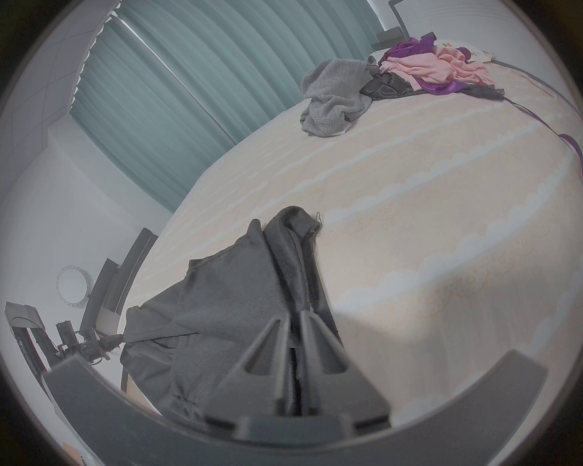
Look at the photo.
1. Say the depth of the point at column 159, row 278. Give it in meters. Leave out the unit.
0.345
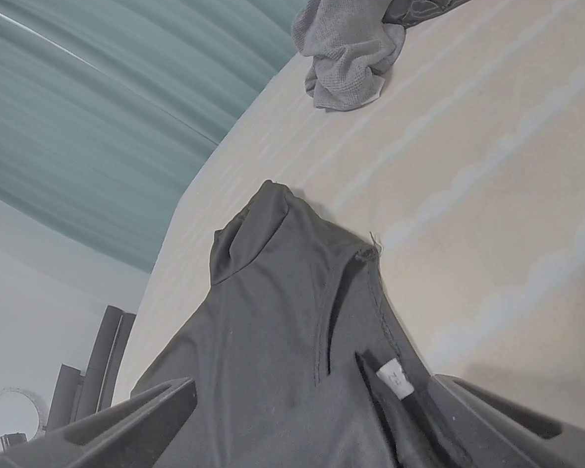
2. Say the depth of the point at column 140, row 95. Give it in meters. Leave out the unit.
1.337
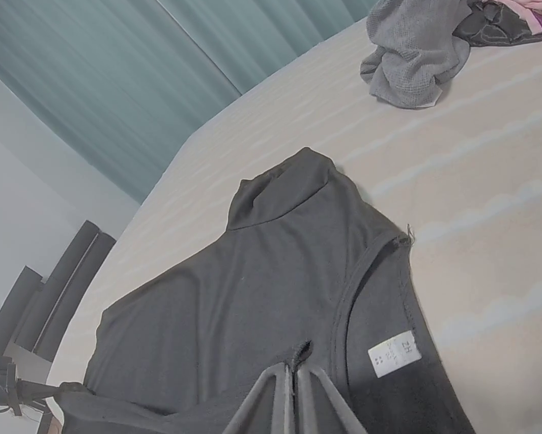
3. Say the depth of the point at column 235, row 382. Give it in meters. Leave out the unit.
0.205
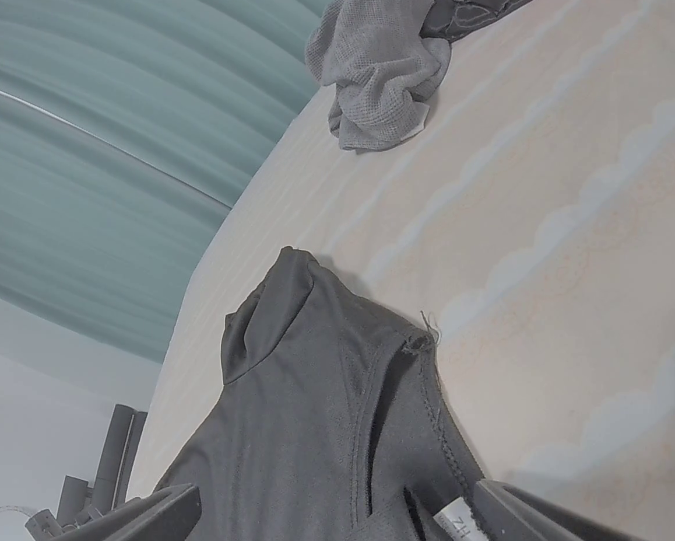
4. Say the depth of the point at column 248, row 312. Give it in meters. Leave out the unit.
0.327
